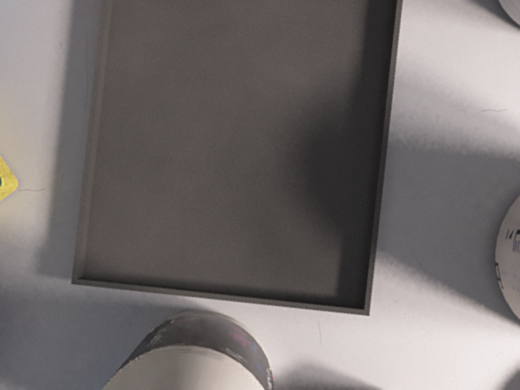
Out of the spot at pixel <230, 344> and the spot at pixel <314, 382>, which one is the farther away?
Answer: The spot at pixel <314, 382>.
Depth of the spot at pixel <2, 256> from the viewer (mm)?
Answer: About 429 millimetres.
distance camera the spot at pixel <94, 106>
(in mm)
Answer: About 413 millimetres.
the camera and the spot at pixel <93, 196> less than 1000 millimetres apart?
Answer: Yes.
the camera and the spot at pixel <302, 314> more than 200 millimetres apart?
Answer: Yes.
I'd like the distance from the camera to the spot at pixel <45, 52>. (in mm)
Answer: About 430 millimetres.
Any idea how far the spot at pixel <314, 382> is from the spot at pixel <230, 344> (mm)?
Answer: About 89 millimetres.
